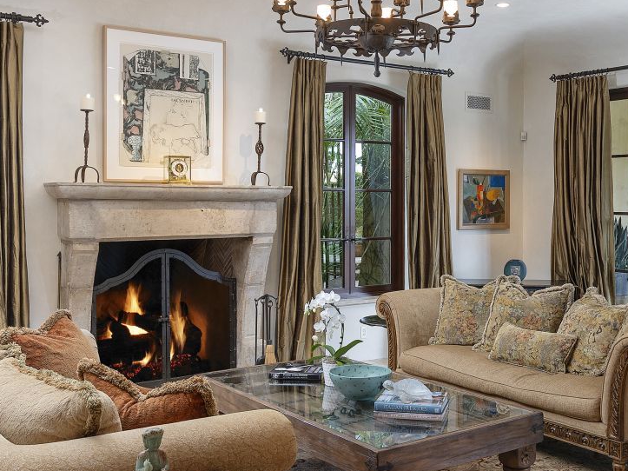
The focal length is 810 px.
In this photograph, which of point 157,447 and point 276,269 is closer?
point 157,447

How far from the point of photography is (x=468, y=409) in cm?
355

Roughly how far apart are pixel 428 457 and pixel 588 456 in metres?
1.58

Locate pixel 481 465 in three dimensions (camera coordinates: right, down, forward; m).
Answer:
(0.88, 1.20, 4.15)

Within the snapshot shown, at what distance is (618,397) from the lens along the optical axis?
3.70 m

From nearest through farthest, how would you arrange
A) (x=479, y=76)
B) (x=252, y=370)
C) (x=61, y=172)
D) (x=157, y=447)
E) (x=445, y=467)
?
1. (x=157, y=447)
2. (x=445, y=467)
3. (x=252, y=370)
4. (x=61, y=172)
5. (x=479, y=76)

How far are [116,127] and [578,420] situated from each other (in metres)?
3.62

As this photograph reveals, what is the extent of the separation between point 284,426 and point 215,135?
153 inches

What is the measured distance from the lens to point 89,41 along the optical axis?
5.60 metres

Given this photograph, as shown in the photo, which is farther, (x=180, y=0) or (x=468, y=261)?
(x=468, y=261)

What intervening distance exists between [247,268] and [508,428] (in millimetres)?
3100

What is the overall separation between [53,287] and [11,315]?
34 centimetres

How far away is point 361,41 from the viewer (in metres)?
3.64

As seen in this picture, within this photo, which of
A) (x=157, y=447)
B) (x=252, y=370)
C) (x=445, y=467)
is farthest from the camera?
(x=252, y=370)

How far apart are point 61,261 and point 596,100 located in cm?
466

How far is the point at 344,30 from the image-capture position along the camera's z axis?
3.58 meters

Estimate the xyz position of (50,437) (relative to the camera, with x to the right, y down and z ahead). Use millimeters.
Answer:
(-698, 540, 2219)

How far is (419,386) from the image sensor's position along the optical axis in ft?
11.9

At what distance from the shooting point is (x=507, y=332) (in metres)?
4.52

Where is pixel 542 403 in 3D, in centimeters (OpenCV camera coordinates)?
(117, 86, 404)

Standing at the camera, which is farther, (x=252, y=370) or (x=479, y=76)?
(x=479, y=76)

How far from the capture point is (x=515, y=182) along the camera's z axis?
7.88 meters

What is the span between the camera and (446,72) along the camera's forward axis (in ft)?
23.8
